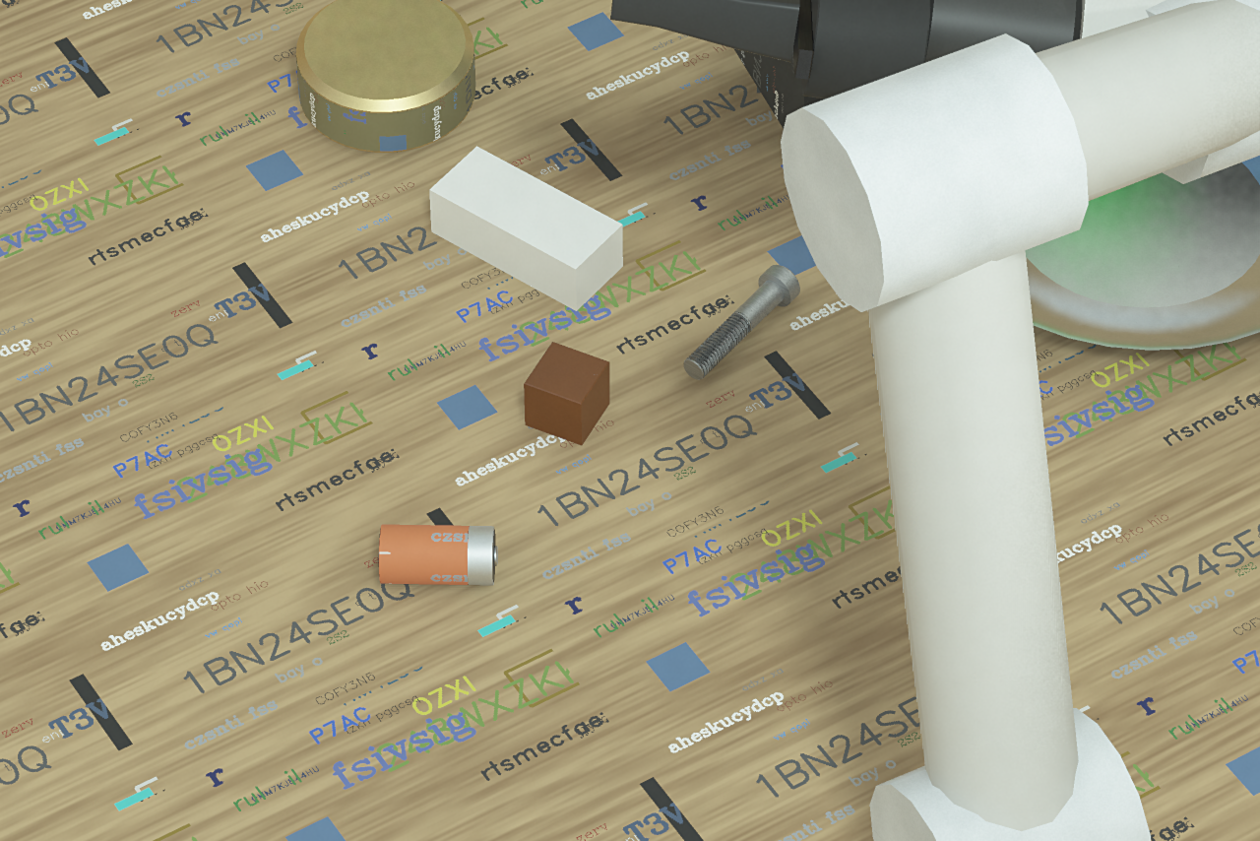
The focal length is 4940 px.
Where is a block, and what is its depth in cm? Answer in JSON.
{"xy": [527, 227], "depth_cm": 228.3}
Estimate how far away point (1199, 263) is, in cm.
230.0
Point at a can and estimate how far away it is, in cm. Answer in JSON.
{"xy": [386, 73], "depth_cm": 234.2}
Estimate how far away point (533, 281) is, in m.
2.293
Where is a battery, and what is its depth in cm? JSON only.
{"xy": [437, 554], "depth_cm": 215.8}
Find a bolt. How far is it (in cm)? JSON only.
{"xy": [744, 319], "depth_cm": 226.4}
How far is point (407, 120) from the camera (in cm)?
233.7
